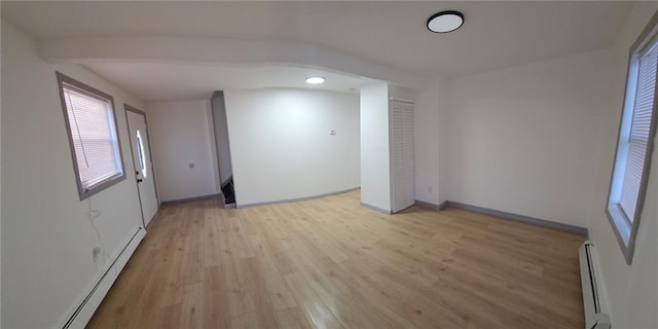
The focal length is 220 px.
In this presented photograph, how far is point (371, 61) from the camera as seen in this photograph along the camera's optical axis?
113 inches

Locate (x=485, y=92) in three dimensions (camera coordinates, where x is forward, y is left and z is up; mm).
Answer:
(3500, -2442, 1129)

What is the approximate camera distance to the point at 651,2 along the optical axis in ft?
4.64

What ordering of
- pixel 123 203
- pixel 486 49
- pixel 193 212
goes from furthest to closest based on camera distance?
1. pixel 193 212
2. pixel 123 203
3. pixel 486 49

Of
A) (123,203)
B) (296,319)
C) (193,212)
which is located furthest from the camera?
(193,212)

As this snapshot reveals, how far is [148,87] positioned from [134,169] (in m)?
1.31

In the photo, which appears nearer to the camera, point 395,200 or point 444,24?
point 444,24

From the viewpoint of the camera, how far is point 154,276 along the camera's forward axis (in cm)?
239

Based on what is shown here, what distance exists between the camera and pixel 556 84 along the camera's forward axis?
2893 millimetres

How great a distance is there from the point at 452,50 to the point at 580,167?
7.31 ft

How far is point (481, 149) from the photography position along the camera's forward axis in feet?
12.0

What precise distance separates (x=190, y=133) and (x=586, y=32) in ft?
21.1

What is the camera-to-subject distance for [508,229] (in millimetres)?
3092

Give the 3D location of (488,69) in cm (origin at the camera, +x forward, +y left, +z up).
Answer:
(329, -234, 139)

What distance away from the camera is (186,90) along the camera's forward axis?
13.2ft

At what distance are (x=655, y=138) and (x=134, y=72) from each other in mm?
4513

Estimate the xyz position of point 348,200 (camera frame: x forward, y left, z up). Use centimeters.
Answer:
(470, -40, -76)

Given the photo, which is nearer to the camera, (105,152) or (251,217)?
(105,152)

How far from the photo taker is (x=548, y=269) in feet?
7.22

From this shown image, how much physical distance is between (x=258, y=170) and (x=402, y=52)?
3.27 metres

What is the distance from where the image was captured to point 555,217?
120 inches

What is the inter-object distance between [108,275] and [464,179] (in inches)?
194

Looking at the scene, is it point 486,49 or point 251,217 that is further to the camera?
point 251,217
